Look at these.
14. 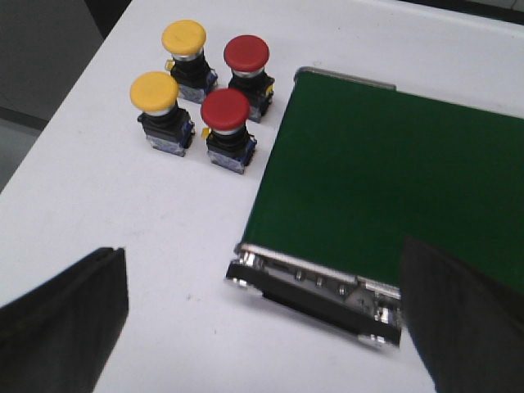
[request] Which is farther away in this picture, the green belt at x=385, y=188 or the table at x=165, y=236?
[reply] The table.
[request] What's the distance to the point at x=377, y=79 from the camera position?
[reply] 16.2 inches.
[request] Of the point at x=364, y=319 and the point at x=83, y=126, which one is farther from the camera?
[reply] The point at x=83, y=126.
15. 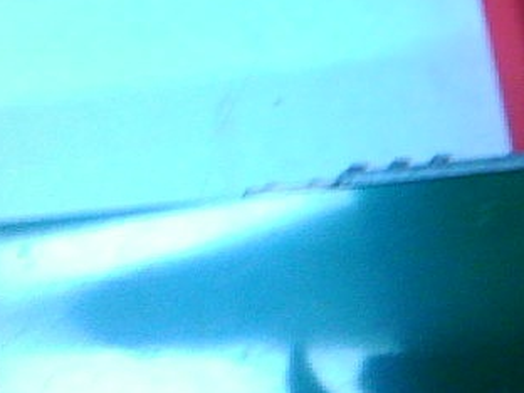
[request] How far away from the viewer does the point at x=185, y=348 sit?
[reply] 10.7 inches.
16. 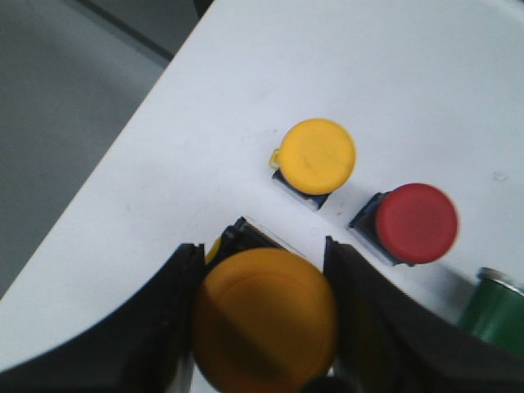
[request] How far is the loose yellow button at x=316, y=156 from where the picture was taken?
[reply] 7.7 inches.
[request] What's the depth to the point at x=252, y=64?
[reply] 11.2 inches.
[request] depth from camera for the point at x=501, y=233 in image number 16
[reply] 10.2 inches.
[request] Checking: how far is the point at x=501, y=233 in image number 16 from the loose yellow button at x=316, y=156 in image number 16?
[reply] 5.9 inches.
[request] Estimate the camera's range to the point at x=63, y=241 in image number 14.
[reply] 13.5 inches.
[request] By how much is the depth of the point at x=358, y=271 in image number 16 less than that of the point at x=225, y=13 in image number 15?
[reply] 10.4 inches.
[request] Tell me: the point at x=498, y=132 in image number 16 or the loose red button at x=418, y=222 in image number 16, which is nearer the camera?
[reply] The loose red button at x=418, y=222 in image number 16.
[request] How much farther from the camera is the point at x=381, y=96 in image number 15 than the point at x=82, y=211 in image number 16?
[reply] 3.0 inches.
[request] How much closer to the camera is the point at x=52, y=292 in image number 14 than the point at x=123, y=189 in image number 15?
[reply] 11.2 inches.
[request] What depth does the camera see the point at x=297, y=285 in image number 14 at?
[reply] 10.6 inches.
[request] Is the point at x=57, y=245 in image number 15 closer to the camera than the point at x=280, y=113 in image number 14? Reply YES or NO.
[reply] YES.
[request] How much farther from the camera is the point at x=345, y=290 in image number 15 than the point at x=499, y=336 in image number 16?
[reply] 3.2 inches.
